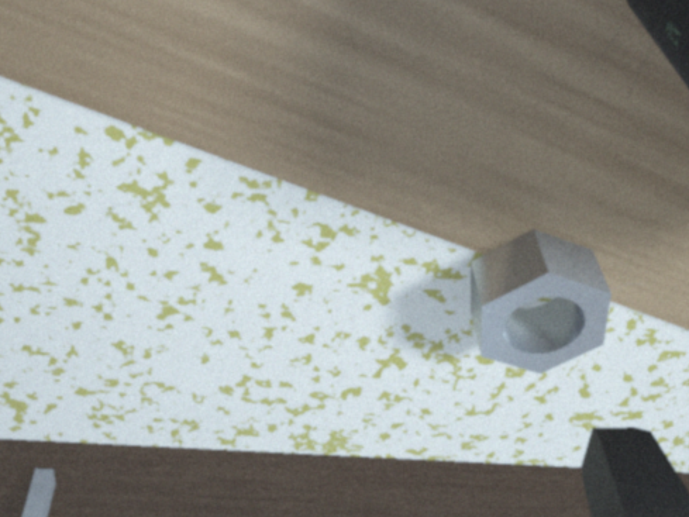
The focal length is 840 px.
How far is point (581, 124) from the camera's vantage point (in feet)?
0.775

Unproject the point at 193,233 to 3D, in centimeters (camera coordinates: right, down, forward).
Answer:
(-4.6, -0.8, 25.7)

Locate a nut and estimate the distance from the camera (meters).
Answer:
(545, 323), 0.276 meters

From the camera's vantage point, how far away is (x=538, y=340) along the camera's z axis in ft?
0.892

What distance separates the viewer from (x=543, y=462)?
0.343 m

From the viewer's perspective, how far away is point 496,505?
178.0cm

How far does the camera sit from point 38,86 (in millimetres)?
220

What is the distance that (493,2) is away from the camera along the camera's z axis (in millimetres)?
211

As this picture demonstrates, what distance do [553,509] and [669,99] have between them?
1.705m

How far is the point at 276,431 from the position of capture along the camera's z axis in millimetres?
322

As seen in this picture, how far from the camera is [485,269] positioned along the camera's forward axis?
26.1 cm

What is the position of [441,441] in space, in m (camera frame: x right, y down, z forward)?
(0.038, 0.071, 0.331)
